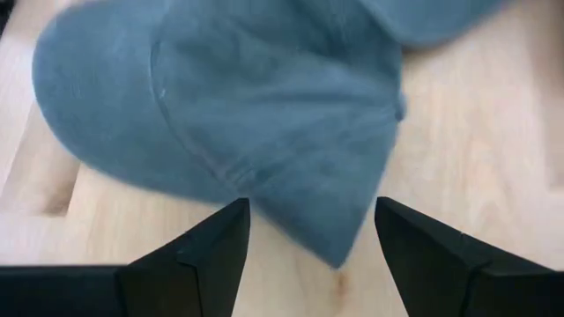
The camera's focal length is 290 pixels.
In camera coordinates, the surface at 100,214 has a depth of 17.7 centimeters.
The surface at 530,87 has a depth from the camera of 17.5 centimeters.
The surface at 316,24 and the surface at 100,214 sit about 17.5 centimeters from each other.
The range from the camera to the surface at 176,163 is 17.2 centimeters.
In this image, the depth of the surface at 102,71 is roughly 18.0 centimeters.
The depth of the surface at 272,179 is 15.1 centimeters.
